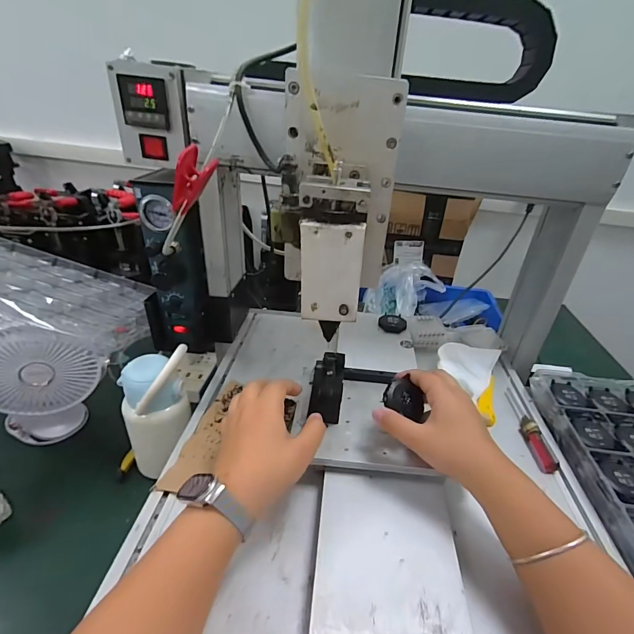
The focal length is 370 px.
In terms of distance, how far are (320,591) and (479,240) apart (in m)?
1.031

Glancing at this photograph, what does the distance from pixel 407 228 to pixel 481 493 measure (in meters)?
0.736

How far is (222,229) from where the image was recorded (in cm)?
52.3

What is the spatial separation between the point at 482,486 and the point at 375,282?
0.236 metres

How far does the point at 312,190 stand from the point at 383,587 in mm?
319

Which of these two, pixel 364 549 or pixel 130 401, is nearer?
pixel 364 549

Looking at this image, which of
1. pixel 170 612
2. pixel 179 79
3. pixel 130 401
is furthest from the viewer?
pixel 130 401

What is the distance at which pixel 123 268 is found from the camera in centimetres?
94.6

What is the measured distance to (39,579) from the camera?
1.399ft

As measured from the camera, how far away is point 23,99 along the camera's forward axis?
1.299 meters

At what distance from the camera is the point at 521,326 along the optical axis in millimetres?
576

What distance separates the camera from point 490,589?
29.1 centimetres

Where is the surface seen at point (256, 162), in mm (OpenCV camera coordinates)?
(-69, -181, 464)

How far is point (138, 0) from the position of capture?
135.8cm

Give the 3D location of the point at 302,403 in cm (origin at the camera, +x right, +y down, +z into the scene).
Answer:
(-1.5, 10.1, 43.0)

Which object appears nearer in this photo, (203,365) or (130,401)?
(130,401)

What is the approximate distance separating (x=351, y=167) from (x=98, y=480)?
1.786ft

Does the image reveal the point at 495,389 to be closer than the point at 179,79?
No

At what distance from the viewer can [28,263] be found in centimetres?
65.9

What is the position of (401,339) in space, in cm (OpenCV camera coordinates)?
(13.7, 3.8, 59.0)

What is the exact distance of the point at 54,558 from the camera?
45.0cm

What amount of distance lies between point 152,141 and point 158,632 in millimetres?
474

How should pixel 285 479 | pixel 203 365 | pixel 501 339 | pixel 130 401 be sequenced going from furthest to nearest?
1. pixel 203 365
2. pixel 501 339
3. pixel 130 401
4. pixel 285 479
